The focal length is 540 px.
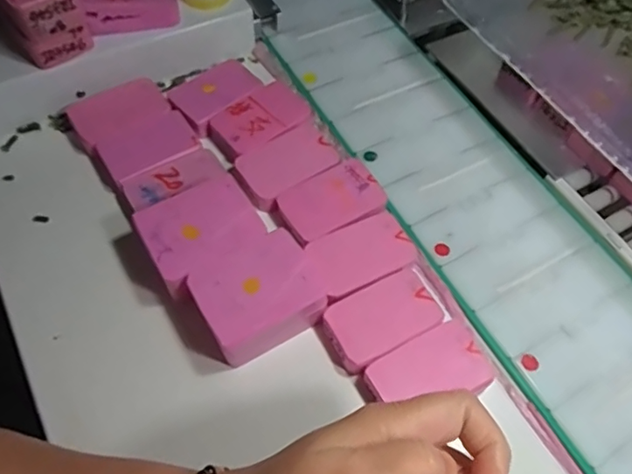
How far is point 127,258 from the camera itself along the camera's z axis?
38.1 centimetres

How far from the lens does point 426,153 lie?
426 millimetres

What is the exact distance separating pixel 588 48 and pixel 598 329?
0.186 metres

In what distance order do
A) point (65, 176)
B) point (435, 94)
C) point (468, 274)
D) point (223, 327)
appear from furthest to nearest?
1. point (435, 94)
2. point (65, 176)
3. point (468, 274)
4. point (223, 327)

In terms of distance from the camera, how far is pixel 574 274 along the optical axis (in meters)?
0.371

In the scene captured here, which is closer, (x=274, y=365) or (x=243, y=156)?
(x=274, y=365)

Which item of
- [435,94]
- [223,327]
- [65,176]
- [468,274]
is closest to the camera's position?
[223,327]

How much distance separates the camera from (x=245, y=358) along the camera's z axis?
1.104 feet

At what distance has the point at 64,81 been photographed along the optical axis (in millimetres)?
428

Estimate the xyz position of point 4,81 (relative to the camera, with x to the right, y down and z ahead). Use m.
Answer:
(-0.225, -0.112, 0.408)

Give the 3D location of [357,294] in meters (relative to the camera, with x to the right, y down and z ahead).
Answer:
(0.028, 0.037, 0.351)

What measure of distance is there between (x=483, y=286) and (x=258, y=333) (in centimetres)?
15.7

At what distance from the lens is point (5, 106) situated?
42.0cm

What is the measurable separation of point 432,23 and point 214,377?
0.387 metres

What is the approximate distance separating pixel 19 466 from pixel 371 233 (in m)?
0.239

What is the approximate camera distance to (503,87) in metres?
0.486

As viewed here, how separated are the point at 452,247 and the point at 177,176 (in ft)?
0.675

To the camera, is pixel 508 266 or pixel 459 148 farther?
pixel 459 148

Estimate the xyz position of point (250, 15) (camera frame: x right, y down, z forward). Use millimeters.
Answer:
(-54, -185, 463)

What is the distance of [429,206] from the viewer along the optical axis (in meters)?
0.402

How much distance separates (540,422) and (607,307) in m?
0.094

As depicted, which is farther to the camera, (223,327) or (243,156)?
(243,156)

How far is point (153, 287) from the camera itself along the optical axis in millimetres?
369
